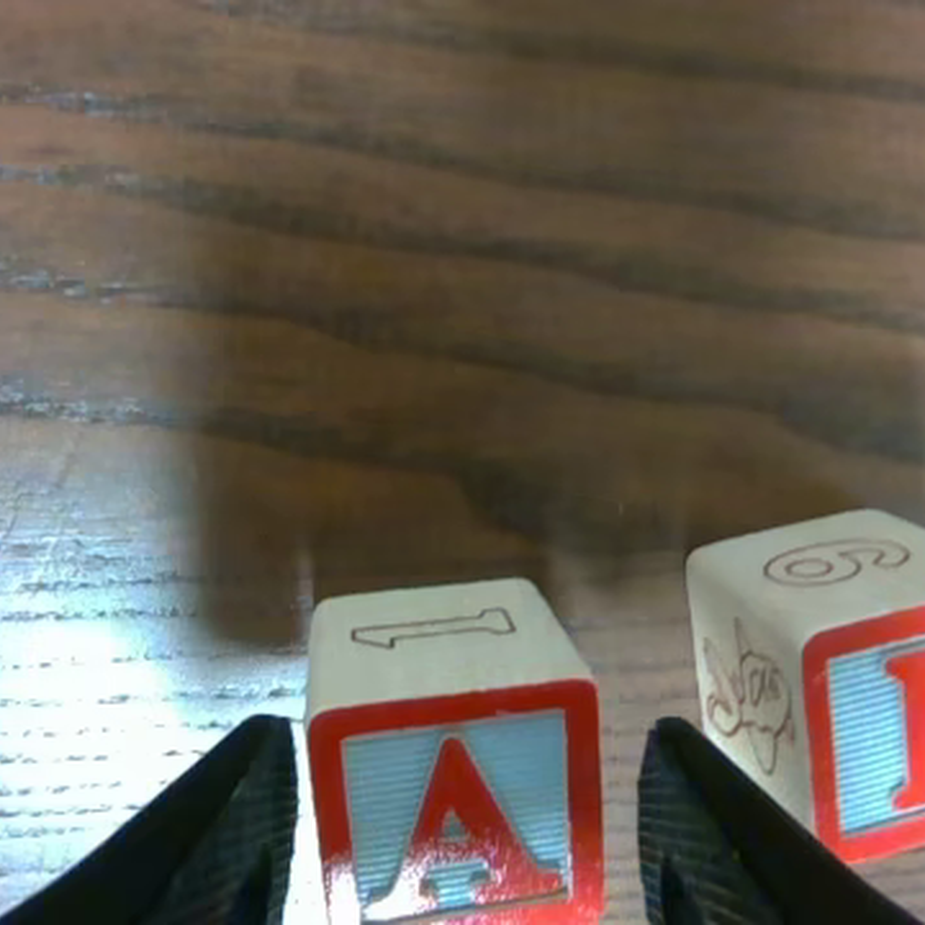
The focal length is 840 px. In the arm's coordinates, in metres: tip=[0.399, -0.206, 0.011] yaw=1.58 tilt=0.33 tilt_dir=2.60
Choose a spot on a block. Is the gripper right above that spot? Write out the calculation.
Block: at (869, 625)
Going straight down, the gripper lands at: (451, 758)
Offset right in the image ≈ 0.043 m
Offset up in the image ≈ 0.018 m
Image right, in the arm's axes = (cos(yaw), sin(yaw)) = (cos(1.58), sin(1.58)) = (-0.009, 1.000)
Image up, in the arm's axes = (-sin(yaw), cos(yaw)) = (-1.000, -0.009)
Move = offset right × image right + offset up × image up = 0.043 × (-0.009, 1.000) + 0.018 × (-1.000, -0.009) = (-0.018, 0.043) m
New position = tip + move = (0.399, -0.206) + (-0.018, 0.043) = (0.381, -0.163) m
Length of the move = √((-0.018)² + 0.043²) = 0.047 m
Lined up (within 0.02 m)? 0.047 ≥ 0.02, so no
